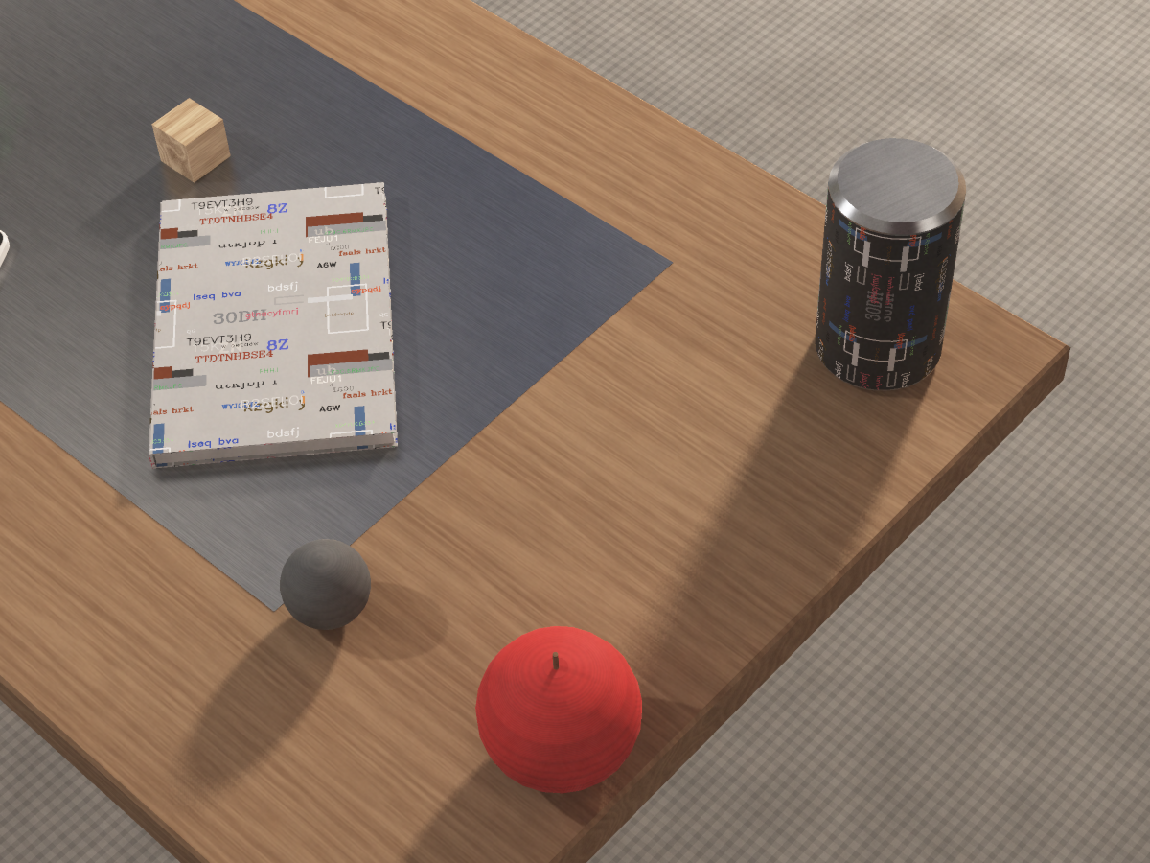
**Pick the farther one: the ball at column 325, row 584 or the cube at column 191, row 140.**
cube

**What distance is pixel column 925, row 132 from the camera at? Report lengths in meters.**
2.325

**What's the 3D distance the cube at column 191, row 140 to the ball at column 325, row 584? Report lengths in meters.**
0.329

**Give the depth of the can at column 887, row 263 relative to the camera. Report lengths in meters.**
1.024

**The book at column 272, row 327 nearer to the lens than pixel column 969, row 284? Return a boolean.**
true

